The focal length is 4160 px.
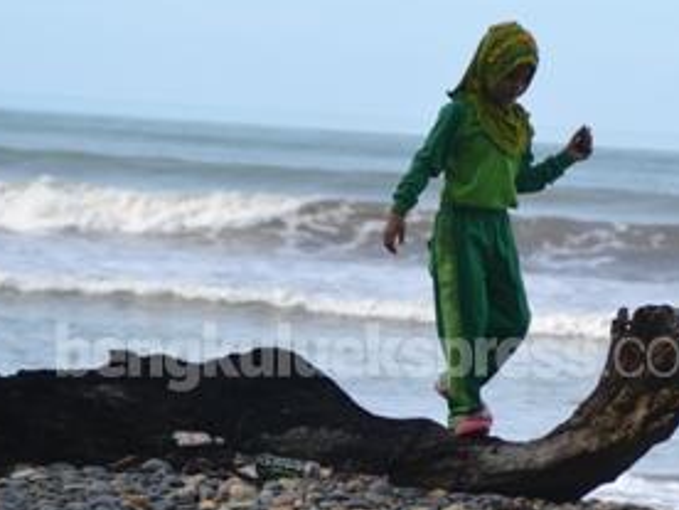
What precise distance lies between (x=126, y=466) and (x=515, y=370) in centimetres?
1116

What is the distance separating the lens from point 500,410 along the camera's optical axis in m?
23.0

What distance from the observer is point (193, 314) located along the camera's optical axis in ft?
109

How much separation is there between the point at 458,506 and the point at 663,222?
142ft

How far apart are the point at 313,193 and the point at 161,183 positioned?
255 centimetres

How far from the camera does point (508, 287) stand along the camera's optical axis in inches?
651

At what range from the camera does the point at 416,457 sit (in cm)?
1557

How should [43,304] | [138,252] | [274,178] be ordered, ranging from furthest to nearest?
[274,178], [138,252], [43,304]

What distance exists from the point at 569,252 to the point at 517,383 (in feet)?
81.9

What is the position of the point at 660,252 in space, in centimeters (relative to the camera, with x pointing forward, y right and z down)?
(5138, 397, -3)

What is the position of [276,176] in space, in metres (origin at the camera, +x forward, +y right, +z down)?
(75.49, -1.14, -1.43)

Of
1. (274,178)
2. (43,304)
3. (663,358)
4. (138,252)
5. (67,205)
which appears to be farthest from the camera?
(274,178)

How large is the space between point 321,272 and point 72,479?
27.1 meters

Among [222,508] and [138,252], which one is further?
[138,252]

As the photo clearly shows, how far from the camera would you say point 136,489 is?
15122 millimetres

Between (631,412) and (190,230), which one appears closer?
(631,412)

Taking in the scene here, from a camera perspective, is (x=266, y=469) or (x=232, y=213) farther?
(x=232, y=213)

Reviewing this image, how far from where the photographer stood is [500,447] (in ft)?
51.0

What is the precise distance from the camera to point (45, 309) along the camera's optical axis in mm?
32245

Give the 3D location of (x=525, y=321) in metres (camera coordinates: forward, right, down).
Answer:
(16.70, 0.75, 0.27)

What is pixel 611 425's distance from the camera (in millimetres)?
14734

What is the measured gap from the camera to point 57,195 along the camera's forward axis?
5693 cm

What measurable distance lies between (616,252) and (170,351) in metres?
24.5
